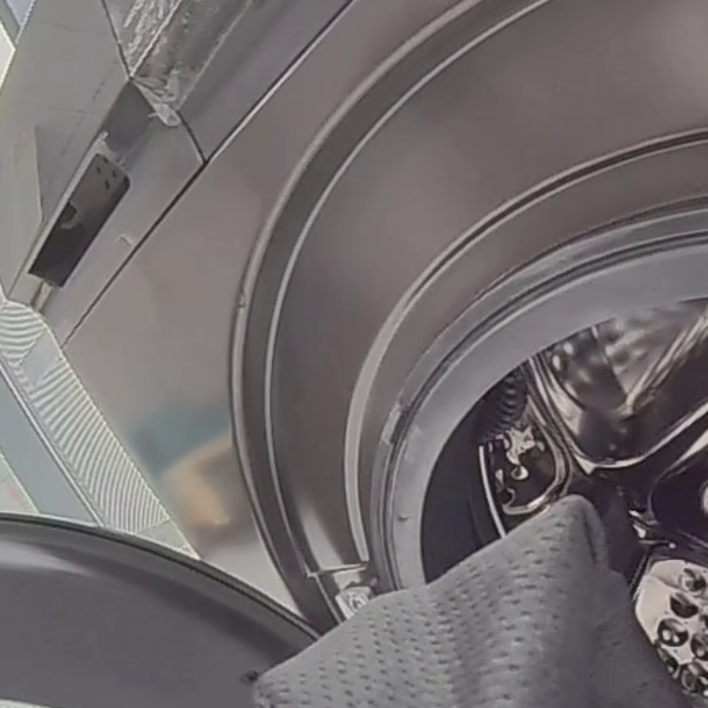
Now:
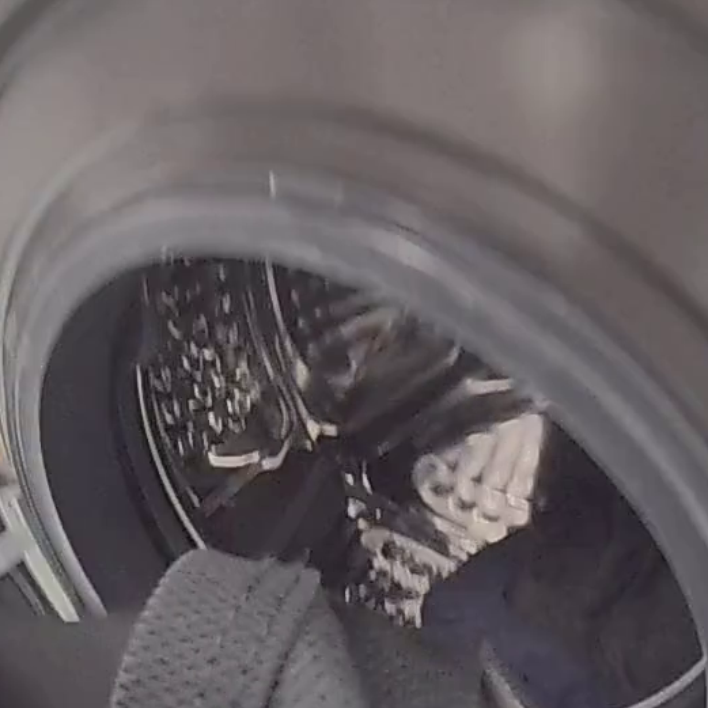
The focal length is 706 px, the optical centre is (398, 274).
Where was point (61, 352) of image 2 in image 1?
[459, 429]
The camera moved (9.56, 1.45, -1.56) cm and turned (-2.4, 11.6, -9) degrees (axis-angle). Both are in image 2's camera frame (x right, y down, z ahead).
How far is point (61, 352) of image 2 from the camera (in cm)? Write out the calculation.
Same point in image 1: (459, 429)
Lens distortion: too large to triangulate
Estimated depth: about 26.5 cm
